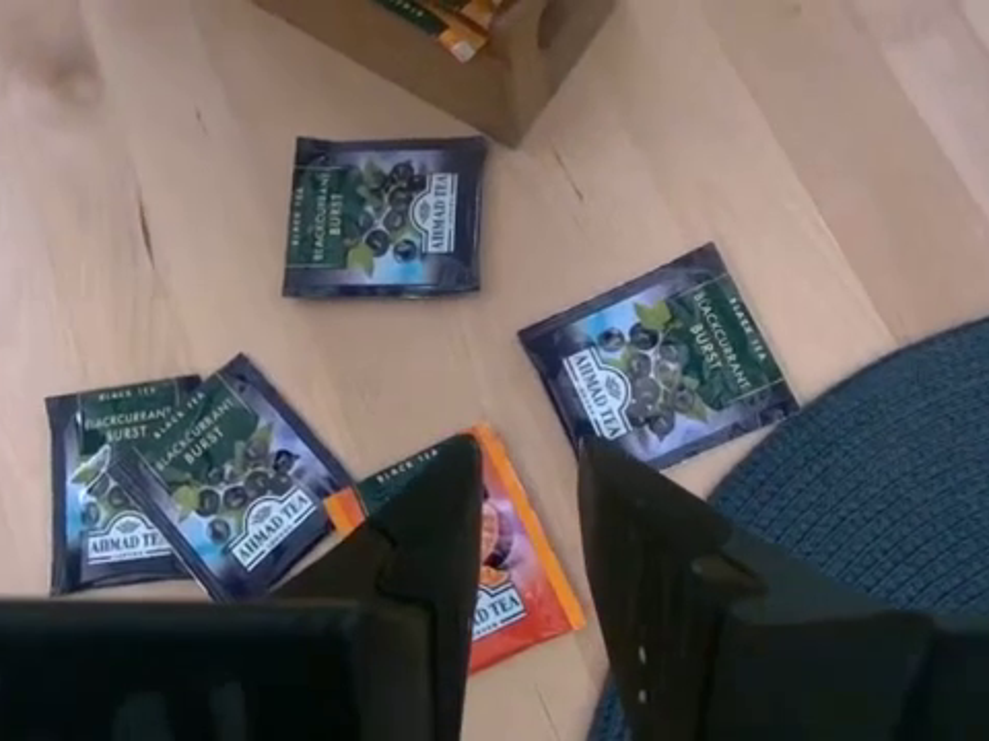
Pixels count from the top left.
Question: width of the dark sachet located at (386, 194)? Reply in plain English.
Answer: The dark sachet located at (386, 194) is roughly 7.4 cm across.

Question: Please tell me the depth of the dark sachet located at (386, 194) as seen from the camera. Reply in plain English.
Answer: The estimated depth of the dark sachet located at (386, 194) from the camera is 25.8 cm.

